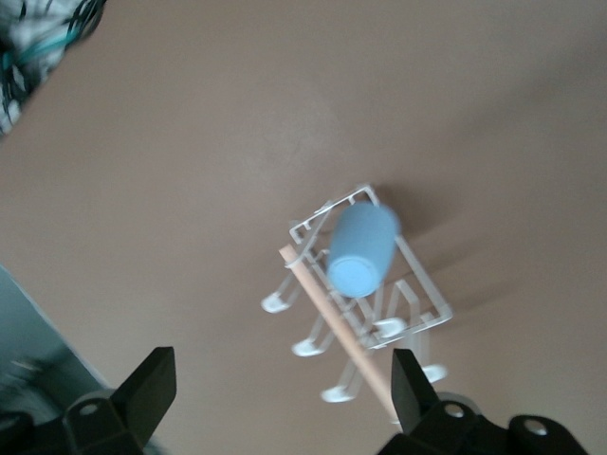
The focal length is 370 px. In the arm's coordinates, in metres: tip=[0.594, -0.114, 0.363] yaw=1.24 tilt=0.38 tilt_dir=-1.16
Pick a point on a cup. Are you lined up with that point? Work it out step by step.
Cup: at (360, 247)
Spot straight below the gripper: (374, 189)
Error right in the picture ≈ 0.003 m
Error up in the picture ≈ -0.025 m
Picture right, in the arm's axes = (cos(yaw), sin(yaw)) = (cos(1.24), sin(1.24)) = (0.325, 0.946)
Picture up, in the arm's axes = (-sin(yaw), cos(yaw)) = (-0.946, 0.325)
Move = error right × picture right + error up × picture up = 0.003 × (0.325, 0.946) + (-0.025) × (-0.946, 0.325) = (0.025, -0.005) m
New position = tip + move = (0.594, -0.114) + (0.025, -0.005) = (0.619, -0.119) m
Length of the move = √(0.025² + (-0.005)²) = 0.025 m
Lined up (within 0.02 m)? 0.025 ≥ 0.02, so no
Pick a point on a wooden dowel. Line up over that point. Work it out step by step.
Wooden dowel: at (341, 331)
Spot straight below the gripper: (374, 189)
Error right in the picture ≈ -0.011 m
Error up in the picture ≈ -0.110 m
Picture right, in the arm's axes = (cos(yaw), sin(yaw)) = (cos(1.24), sin(1.24)) = (0.325, 0.946)
Picture up, in the arm's axes = (-sin(yaw), cos(yaw)) = (-0.946, 0.325)
Move = error right × picture right + error up × picture up = -0.011 × (0.325, 0.946) + (-0.110) × (-0.946, 0.325) = (0.100, -0.046) m
New position = tip + move = (0.594, -0.114) + (0.100, -0.046) = (0.694, -0.160) m
Length of the move = √(0.100² + (-0.046)²) = 0.110 m
Already lined up (within 0.02 m)? 0.110 ≥ 0.02, so no
